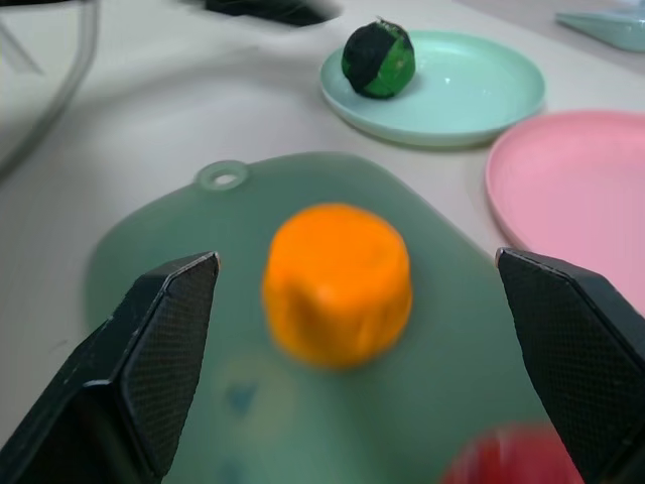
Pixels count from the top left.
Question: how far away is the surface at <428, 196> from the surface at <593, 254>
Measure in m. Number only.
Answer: 0.098

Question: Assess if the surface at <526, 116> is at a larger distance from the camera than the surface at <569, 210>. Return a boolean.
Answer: true

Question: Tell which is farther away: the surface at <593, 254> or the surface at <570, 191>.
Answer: surface at <570, 191>

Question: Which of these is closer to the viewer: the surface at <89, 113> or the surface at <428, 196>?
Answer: surface at <428, 196>

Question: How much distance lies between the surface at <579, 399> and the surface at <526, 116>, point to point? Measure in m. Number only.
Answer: 0.288

